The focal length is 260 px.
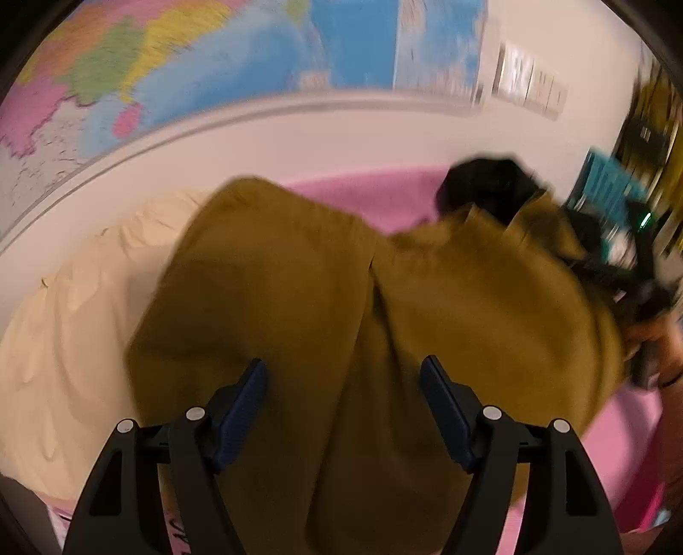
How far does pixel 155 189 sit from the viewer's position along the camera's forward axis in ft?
0.687

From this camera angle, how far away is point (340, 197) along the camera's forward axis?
306 mm

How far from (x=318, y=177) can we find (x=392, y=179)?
0.098 m

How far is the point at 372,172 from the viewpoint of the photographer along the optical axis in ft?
1.023

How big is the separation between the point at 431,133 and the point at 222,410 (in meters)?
0.368

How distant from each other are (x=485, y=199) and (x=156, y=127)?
0.408 meters

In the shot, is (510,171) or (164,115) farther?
(510,171)

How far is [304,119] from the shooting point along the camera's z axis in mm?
228

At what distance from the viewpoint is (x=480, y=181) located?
1.049 ft

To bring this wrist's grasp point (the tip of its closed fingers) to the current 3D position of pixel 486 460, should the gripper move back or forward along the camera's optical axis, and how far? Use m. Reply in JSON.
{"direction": "back", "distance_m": 0.080}

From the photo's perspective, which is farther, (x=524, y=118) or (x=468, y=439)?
(x=524, y=118)

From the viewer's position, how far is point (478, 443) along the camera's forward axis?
6.1cm

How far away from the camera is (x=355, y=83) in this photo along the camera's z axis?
8.26 inches

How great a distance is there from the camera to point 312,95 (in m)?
0.208

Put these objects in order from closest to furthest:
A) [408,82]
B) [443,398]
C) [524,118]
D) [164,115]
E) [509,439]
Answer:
[509,439]
[443,398]
[164,115]
[408,82]
[524,118]

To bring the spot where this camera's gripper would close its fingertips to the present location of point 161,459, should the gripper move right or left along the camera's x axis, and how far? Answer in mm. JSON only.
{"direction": "left", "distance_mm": 58}

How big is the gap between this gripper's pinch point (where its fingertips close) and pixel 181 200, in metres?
0.202

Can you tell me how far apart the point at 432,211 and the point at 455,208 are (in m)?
0.036

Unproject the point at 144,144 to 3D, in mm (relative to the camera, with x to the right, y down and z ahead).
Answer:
(-186, -140, 169)

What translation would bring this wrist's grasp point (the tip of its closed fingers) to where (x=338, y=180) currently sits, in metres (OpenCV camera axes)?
(-0.002, -0.170, 0.169)

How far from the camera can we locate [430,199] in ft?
1.156

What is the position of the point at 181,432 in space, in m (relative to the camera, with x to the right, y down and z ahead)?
(-0.048, 0.042, 0.060)

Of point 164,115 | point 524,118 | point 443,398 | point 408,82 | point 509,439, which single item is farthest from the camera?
point 524,118

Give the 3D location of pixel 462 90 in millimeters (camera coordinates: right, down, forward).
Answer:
(160, -265, 243)

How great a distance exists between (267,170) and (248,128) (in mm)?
55

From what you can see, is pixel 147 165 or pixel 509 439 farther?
pixel 147 165

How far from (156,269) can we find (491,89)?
44.8 centimetres
